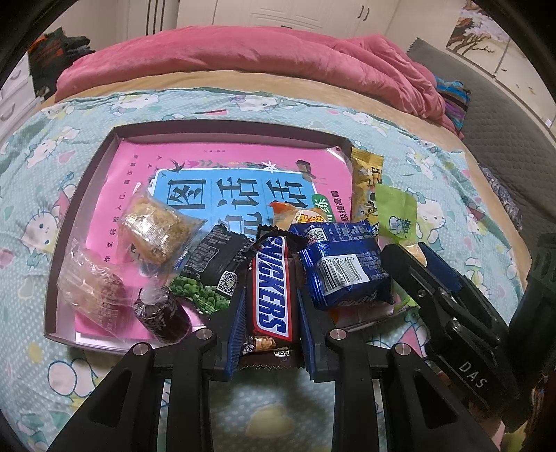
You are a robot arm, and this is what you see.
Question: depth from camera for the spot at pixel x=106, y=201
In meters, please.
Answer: Around 0.157 meters.

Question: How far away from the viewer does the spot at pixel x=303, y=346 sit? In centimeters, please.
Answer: Roughly 8.6 centimeters from the viewpoint.

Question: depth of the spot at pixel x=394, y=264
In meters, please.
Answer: Looks like 0.120 meters.

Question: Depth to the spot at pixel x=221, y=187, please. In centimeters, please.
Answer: About 19.8 centimeters from the camera.

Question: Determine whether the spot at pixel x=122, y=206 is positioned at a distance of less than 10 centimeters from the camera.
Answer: no

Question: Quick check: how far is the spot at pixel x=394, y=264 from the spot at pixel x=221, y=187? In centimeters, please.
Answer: approx 16.3 centimeters

